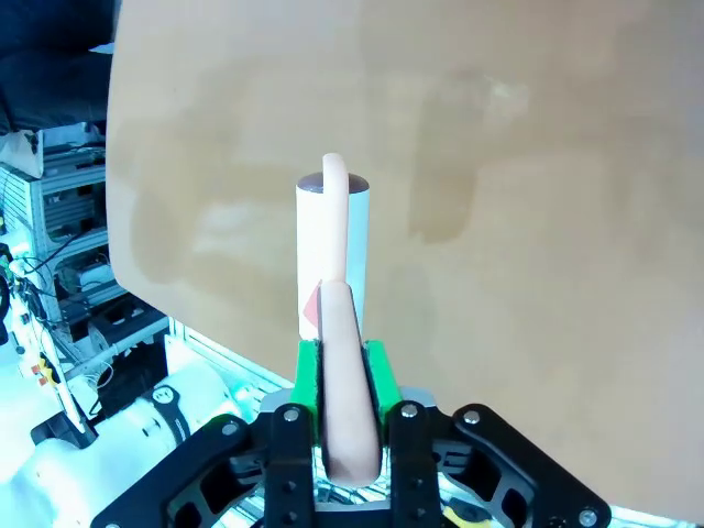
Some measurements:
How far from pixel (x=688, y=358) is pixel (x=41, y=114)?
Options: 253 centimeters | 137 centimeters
137 centimeters
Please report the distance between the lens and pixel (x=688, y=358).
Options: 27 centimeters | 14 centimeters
27 centimeters
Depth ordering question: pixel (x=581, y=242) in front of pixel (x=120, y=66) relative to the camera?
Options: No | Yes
Yes
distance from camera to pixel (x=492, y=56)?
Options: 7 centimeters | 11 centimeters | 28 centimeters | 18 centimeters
28 centimeters
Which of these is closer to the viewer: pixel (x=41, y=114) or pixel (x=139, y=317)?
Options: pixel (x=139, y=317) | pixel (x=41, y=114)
pixel (x=41, y=114)
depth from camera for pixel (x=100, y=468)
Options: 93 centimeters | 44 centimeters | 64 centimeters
44 centimeters
